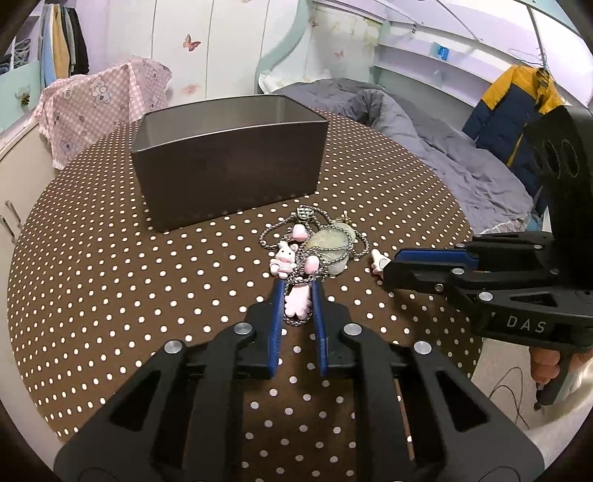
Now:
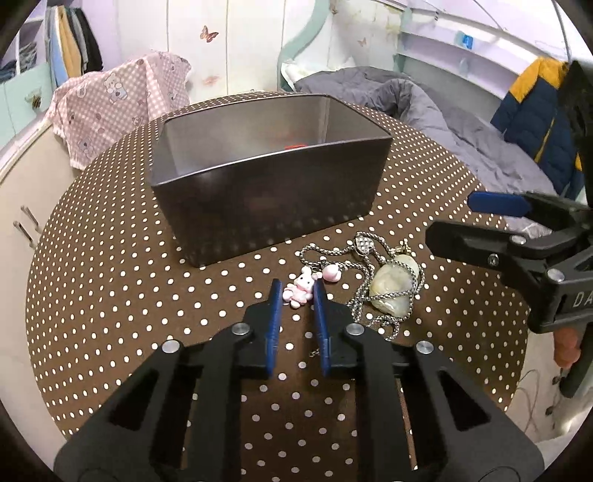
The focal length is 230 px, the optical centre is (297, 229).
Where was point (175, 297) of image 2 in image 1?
[141, 255]
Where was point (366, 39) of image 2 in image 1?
[343, 52]
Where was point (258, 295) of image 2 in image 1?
[210, 252]
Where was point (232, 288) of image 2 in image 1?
[189, 247]
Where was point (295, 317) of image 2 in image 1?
[240, 269]
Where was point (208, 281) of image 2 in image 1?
[170, 242]
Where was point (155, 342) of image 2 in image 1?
[120, 292]
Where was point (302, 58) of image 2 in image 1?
[279, 70]
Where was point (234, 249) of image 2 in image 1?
[195, 217]
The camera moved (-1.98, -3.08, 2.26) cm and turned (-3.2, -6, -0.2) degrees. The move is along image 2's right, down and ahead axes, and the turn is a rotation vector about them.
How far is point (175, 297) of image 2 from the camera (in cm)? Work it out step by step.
Match in image 1: (141, 255)
Lens distortion: too large to triangulate
Estimated depth ≈ 12.0 cm
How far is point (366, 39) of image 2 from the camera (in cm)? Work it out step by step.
Match in image 1: (343, 52)
Lens distortion: too large to triangulate
Estimated depth ≈ 132.5 cm
